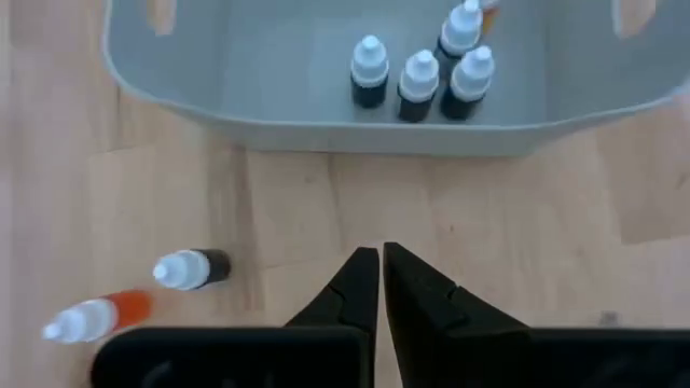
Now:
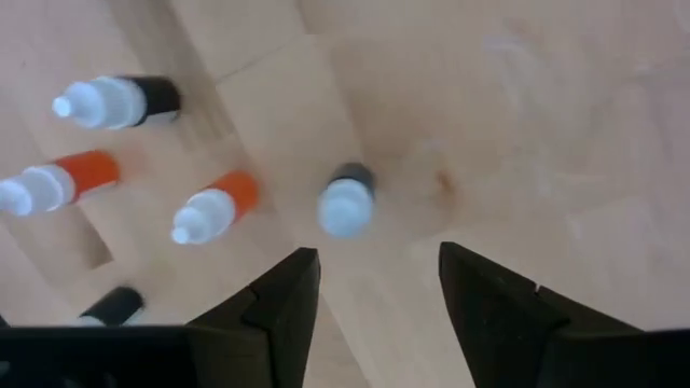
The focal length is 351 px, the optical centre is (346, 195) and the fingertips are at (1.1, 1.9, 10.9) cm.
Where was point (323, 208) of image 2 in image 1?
out of view
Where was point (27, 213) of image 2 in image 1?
[74, 341]
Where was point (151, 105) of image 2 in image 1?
[212, 276]
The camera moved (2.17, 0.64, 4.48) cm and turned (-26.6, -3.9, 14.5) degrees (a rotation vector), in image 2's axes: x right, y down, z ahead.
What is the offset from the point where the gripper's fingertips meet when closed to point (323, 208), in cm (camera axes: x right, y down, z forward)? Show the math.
Match in image 1: out of view, so can't triangulate
Depth ≈ 11.3 cm
Right of the camera = (x − centre x) × depth ÷ focal length = (323 − 346) × 11.3 ÷ 351 = -0.7 cm
Down from the camera = (y − centre y) × depth ÷ focal length = (208 − 195) × 11.3 ÷ 351 = 0.4 cm
Offset = (right, down, depth) − fingertips = (-0.7, 0.4, 11.3) − (1.1, 1.9, 10.9) = (-1.8, -1.5, 0.4) cm
Between the fingers? maybe
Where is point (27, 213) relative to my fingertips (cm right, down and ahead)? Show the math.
Match in image 1: (74, 341)
Lens distortion: small
Corrected for the turn = (74, 341) rotated by (26.6, 3.9, -14.5) degrees = (155, 220)
Parallax in x = 155 − 27 = 128 px
Pixels from centre = 155 − 346 = -191 px
Depth = (focal length × move right − pixels from centre × move ahead) ÷ parallax = (351 × 2.17 − (-191) × 4.48) ÷ 128 = (761.67 − (-855.68)) ÷ 128 = 1617.35 ÷ 128 = 12.6 cm
Right of the camera ≈ -11.6 cm
Down from the camera ≈ 0.7 cm
Offset = (right, down, depth) − fingertips = (-11.6, 0.7, 12.6) − (1.1, 1.9, 10.9) = (-12.7, -1.2, 1.7) cm
Between the fingers? no
